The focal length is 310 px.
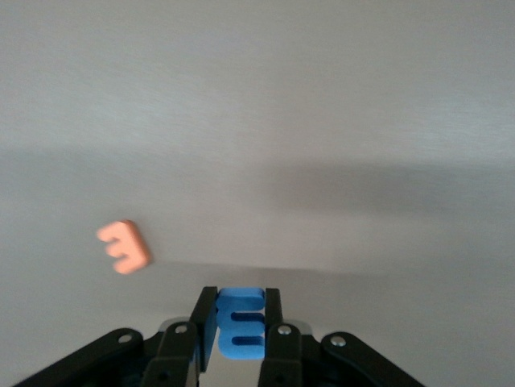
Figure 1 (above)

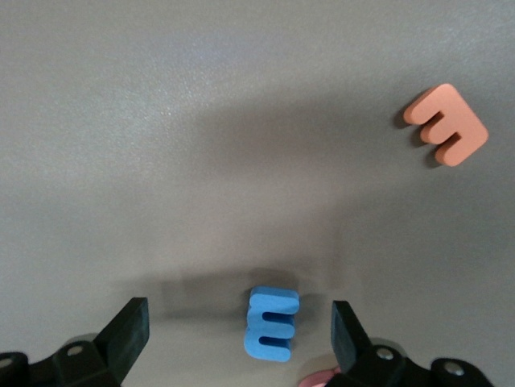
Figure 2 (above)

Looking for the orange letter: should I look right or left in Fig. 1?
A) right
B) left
B
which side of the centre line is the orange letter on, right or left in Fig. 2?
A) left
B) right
B
